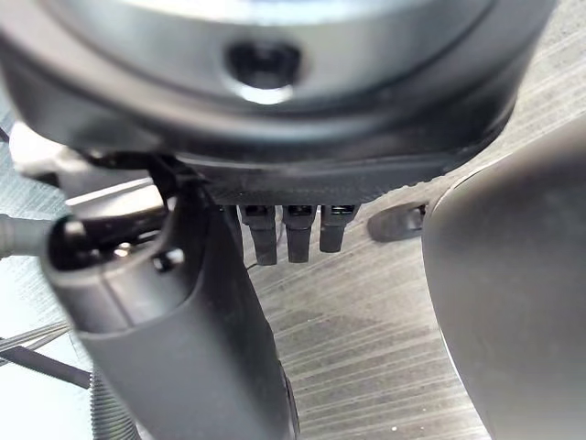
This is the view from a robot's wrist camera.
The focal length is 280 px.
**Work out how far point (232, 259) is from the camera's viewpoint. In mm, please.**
71 millimetres.

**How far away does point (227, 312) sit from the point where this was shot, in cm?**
6.4 centimetres or so.

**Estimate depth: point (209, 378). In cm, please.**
6.3 centimetres from the camera.

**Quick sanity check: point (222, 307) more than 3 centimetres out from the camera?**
yes

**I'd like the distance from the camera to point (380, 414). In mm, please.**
About 592 millimetres from the camera.

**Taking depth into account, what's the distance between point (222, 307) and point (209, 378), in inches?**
approx 0.6 inches

